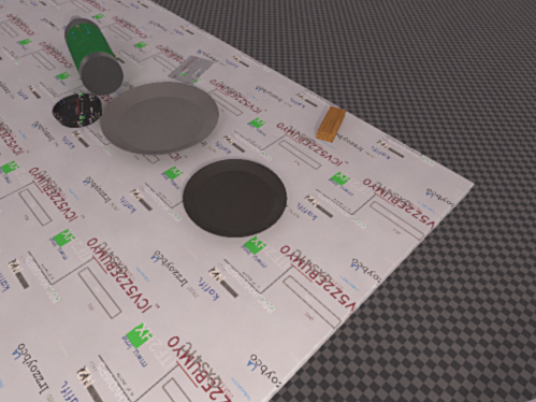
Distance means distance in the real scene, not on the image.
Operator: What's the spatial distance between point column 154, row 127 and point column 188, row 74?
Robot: 6.5 inches
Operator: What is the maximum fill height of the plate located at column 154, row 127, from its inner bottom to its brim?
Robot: 0.5 inches
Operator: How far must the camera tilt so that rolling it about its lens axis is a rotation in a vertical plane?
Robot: 49°
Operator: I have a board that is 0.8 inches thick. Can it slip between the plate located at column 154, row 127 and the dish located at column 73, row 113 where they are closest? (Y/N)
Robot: N
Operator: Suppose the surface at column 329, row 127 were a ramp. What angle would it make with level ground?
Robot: 1°
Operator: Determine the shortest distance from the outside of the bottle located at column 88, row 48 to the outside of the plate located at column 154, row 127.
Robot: 1.1 inches
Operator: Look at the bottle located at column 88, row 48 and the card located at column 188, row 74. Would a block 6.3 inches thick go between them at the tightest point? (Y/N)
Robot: N
